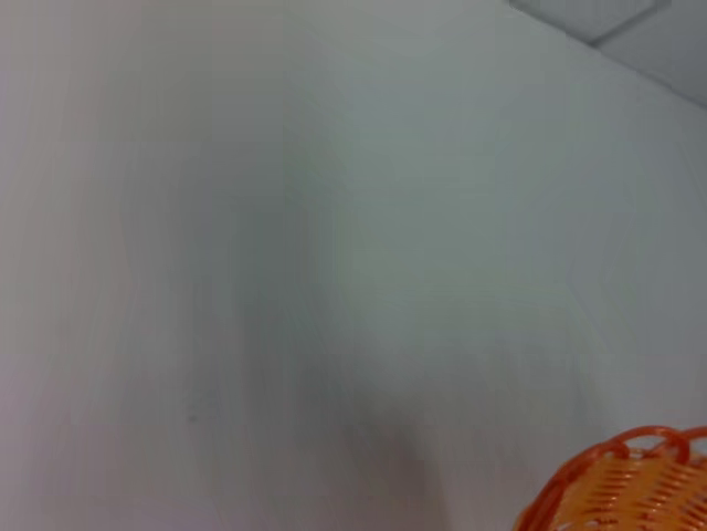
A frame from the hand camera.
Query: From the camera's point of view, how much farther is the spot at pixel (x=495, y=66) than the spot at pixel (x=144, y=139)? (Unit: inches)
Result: Looks like 7 inches.
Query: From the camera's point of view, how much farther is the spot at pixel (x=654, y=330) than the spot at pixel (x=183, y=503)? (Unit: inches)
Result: Looks like 9 inches.
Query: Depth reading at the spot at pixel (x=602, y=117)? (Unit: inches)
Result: The spot at pixel (x=602, y=117) sits about 19 inches away.
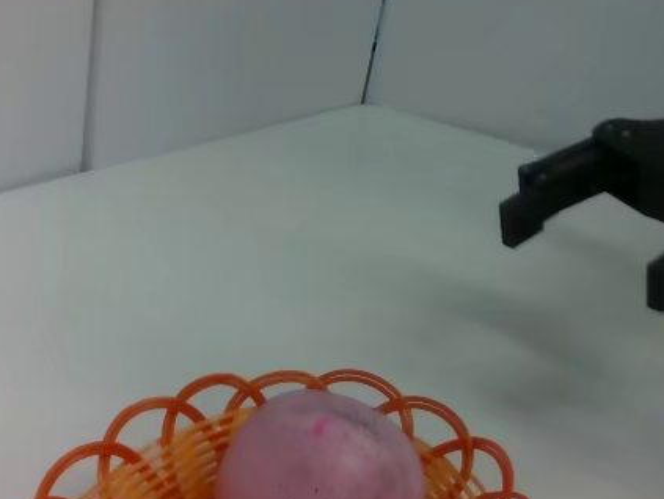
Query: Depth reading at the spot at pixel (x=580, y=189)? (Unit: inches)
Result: The spot at pixel (x=580, y=189) sits about 16 inches away.
